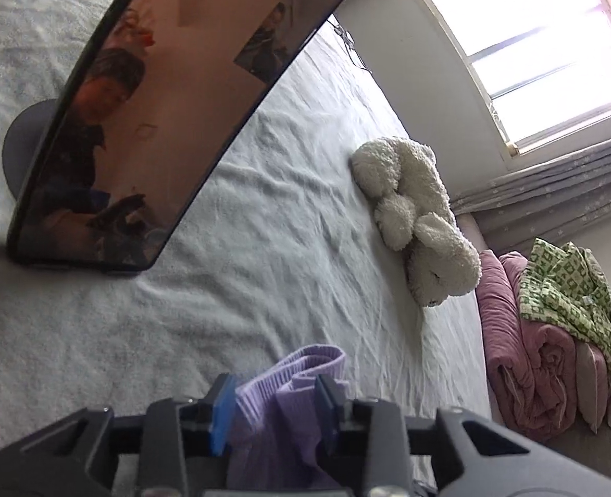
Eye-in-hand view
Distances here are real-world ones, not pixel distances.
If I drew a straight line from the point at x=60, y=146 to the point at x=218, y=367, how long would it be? around 13.1 cm
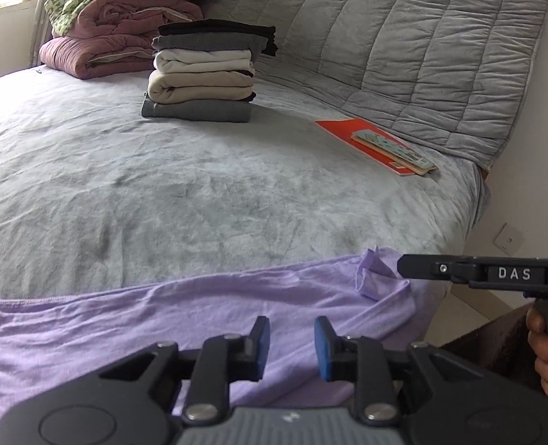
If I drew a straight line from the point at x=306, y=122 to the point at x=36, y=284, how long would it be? around 57.0 cm
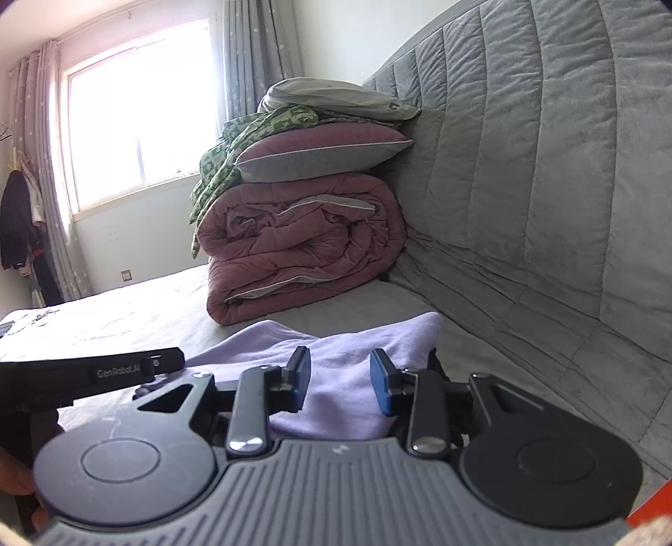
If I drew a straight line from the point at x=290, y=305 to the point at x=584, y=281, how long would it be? around 59.6 cm
